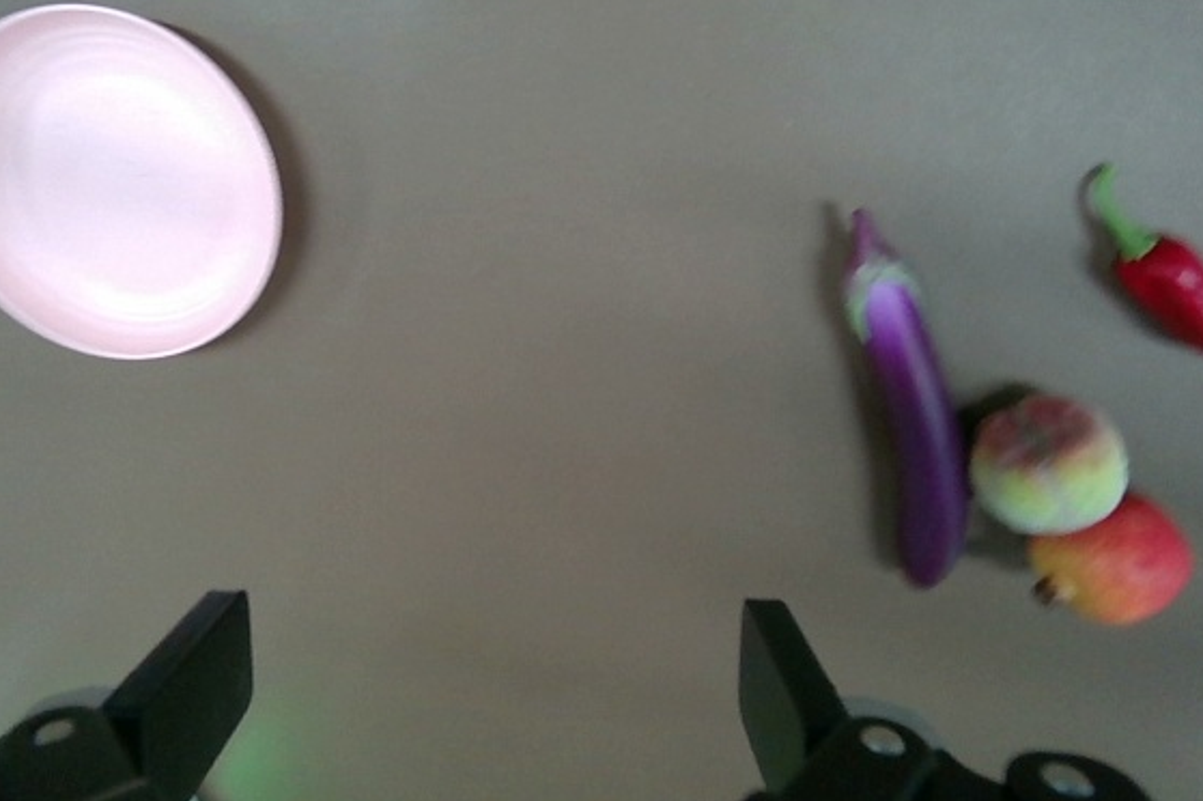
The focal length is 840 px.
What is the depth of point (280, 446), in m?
0.54
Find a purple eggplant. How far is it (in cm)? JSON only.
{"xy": [879, 283], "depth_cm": 44.9}
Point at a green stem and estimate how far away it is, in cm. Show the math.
Position in the image: (1137, 240)
Edge pixels: (1094, 175), (1144, 253)
Size in pixels = √((1144 - 1094)² + (253 - 175)²) = 93 px
Actual size ≈ 5.0 cm
Distance from the camera = focal length × actual size / size in pixels = 840 × 5.0 / 93 = 45.2 cm
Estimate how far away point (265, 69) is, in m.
0.46
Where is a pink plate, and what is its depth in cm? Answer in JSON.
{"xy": [104, 181], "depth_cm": 47.8}
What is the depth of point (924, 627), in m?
0.56
